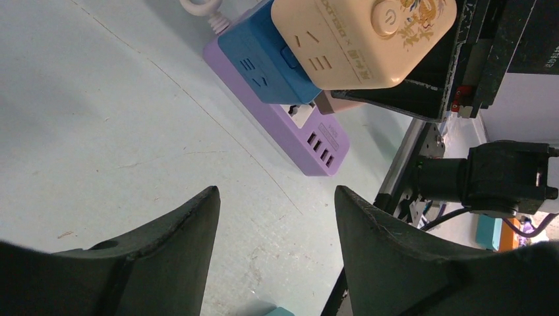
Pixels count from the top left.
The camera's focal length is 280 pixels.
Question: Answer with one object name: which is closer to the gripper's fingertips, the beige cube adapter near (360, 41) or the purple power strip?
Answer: the beige cube adapter

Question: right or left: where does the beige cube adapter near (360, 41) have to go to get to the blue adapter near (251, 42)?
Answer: left

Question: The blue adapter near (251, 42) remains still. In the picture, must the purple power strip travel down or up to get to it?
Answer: up

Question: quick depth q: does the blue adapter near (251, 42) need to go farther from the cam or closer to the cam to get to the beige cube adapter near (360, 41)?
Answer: closer

